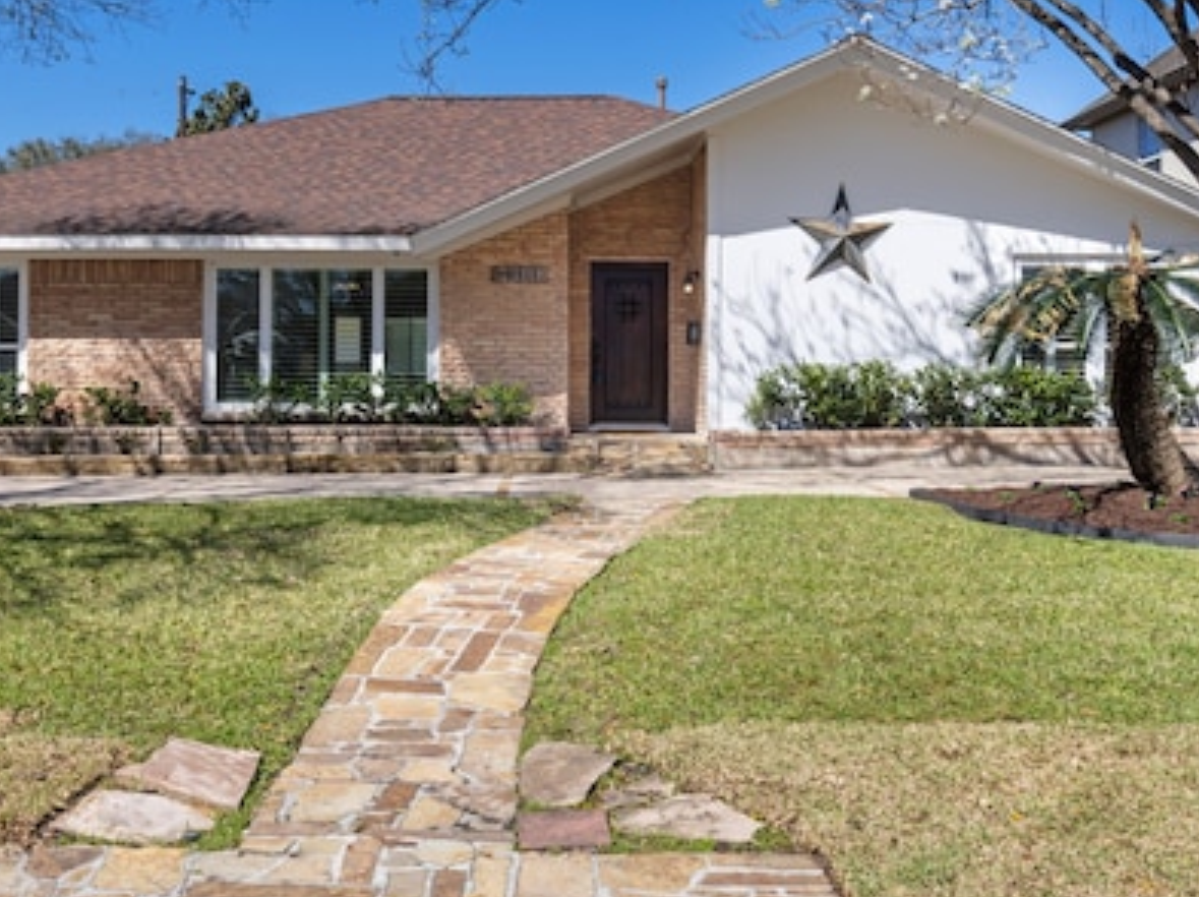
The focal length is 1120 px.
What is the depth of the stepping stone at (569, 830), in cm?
355.2
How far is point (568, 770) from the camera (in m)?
4.012
